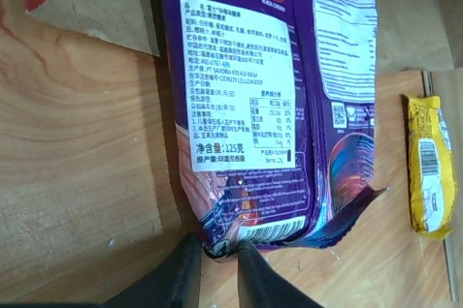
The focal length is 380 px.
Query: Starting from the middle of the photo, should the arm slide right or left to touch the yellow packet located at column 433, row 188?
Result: Right.
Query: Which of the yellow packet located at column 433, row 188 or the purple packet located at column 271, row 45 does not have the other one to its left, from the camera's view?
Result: The purple packet.
